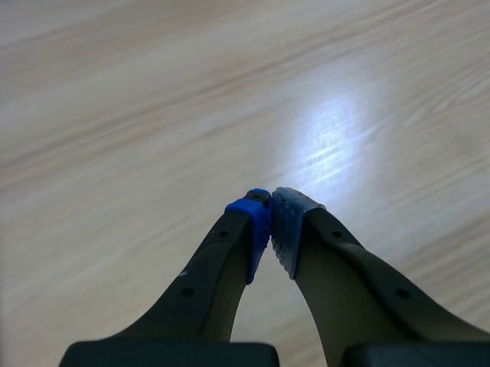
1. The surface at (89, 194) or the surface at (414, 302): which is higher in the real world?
The surface at (414, 302)
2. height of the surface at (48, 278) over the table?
0 in
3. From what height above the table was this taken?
7 in
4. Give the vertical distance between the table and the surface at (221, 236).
4 in
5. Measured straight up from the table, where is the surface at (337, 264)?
4 in
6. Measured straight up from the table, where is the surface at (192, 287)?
4 in
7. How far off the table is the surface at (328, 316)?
3 in
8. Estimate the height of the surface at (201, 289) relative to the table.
4 in
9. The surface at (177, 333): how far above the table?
5 in
